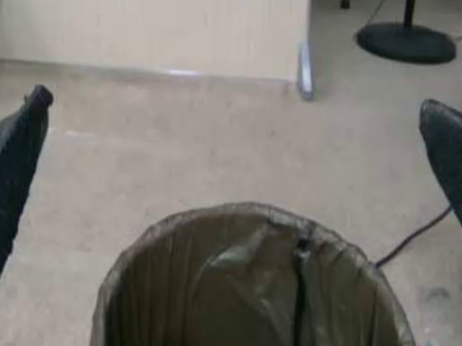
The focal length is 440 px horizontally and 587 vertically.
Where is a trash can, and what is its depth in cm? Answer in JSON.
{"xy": [236, 300], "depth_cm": 45.8}
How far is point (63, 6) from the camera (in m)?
1.48
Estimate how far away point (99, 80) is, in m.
1.43
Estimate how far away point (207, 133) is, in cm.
116.9
